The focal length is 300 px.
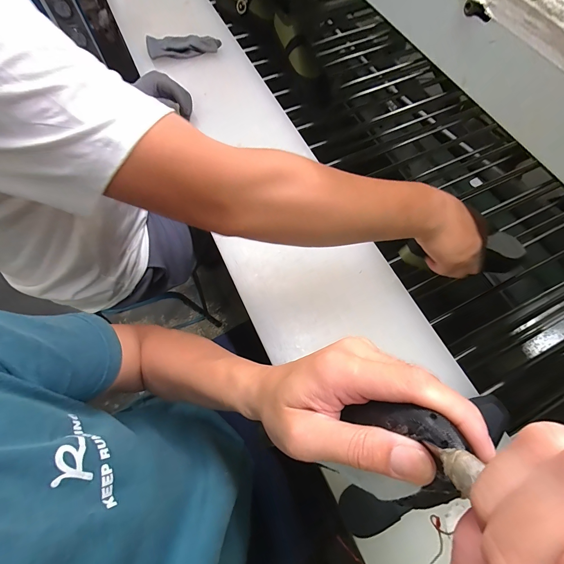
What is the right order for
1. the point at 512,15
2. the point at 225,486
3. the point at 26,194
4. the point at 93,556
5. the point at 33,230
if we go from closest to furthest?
1. the point at 93,556
2. the point at 512,15
3. the point at 26,194
4. the point at 225,486
5. the point at 33,230

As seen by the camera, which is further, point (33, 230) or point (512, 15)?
point (33, 230)

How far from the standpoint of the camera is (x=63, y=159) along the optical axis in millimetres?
247

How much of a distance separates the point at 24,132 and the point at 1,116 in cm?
1.6

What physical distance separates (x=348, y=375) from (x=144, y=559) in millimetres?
224

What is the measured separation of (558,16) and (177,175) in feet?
1.005

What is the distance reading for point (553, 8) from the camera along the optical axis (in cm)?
21.5

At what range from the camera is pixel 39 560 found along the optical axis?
167mm

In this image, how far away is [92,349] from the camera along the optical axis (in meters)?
0.289

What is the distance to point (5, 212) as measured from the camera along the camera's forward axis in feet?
1.215

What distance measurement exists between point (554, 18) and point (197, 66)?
2.270 feet

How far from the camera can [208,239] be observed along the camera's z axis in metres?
0.738

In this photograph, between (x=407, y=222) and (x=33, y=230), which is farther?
(x=33, y=230)

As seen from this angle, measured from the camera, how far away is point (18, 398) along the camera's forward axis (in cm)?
22.0

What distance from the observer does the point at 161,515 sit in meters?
0.268

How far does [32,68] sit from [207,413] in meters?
0.478

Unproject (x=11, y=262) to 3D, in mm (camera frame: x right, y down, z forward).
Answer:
(-405, -30, 445)

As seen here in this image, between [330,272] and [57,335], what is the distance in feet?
1.183

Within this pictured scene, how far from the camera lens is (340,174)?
0.983 feet

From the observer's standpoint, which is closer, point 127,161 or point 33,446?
point 33,446

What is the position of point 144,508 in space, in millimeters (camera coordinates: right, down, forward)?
(-117, 194, 253)

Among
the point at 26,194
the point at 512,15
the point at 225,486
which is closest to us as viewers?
the point at 512,15

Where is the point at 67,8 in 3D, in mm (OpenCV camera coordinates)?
(-860, -1098, 1193)
